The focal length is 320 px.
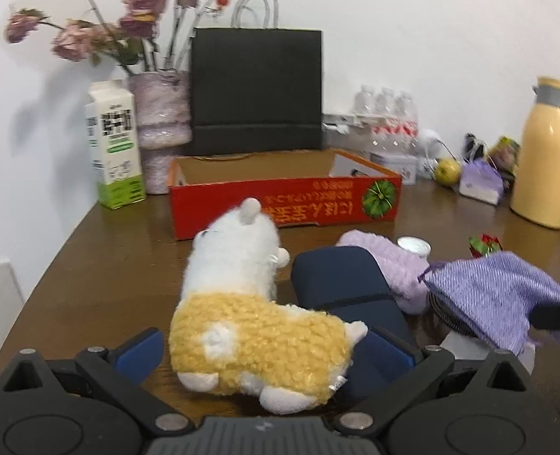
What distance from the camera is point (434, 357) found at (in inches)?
3.39

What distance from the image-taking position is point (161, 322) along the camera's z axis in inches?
9.31

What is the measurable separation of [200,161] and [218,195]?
224 mm

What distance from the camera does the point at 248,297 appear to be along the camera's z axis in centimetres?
16.6

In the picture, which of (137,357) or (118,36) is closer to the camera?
(137,357)

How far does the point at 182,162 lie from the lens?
55.2 centimetres

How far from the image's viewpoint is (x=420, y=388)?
69 mm

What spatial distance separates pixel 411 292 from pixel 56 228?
0.77 metres

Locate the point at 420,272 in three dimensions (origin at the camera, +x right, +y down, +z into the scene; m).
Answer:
(0.124, 0.037, 0.257)

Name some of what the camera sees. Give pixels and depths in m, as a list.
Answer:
- navy case (351, 292): 0.216 m

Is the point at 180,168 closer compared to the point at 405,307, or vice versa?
the point at 405,307

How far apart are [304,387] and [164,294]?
0.19m

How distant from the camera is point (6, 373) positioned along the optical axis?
0.190 feet

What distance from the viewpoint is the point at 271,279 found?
0.19 m

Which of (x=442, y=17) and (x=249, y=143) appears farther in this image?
(x=442, y=17)

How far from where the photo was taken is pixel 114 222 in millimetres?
447

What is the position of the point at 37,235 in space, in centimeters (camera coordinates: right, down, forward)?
(-60.5, 0.8, 62.2)

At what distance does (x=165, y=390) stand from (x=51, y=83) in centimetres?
70.4
